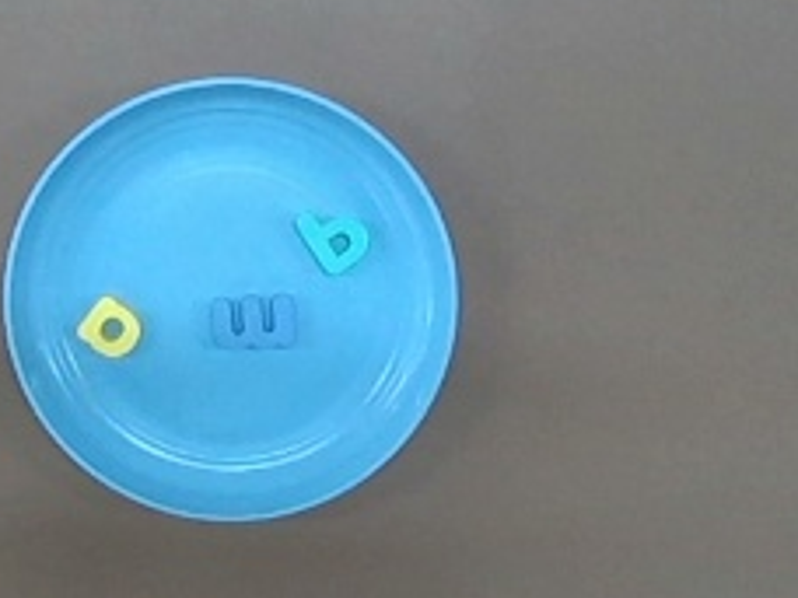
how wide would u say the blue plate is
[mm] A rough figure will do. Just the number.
198

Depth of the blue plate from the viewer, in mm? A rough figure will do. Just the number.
614

